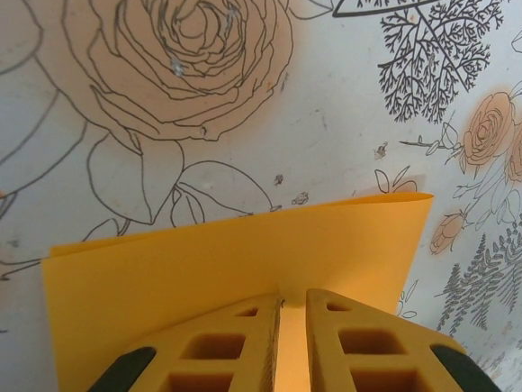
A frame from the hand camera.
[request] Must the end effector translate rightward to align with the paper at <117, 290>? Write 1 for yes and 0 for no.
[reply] 0
